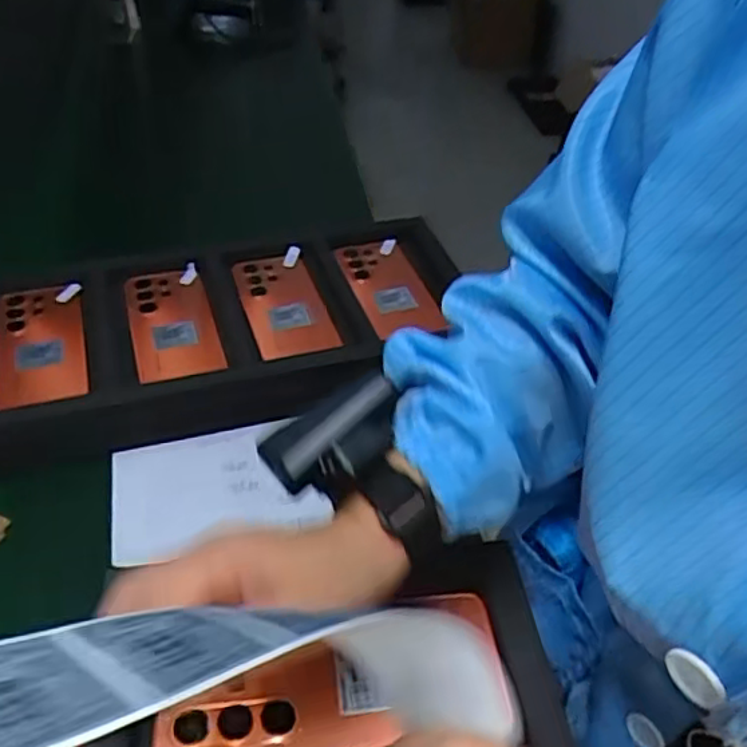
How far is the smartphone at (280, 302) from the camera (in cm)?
75.7
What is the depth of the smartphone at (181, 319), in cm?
72.2
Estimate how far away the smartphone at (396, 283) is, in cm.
79.7
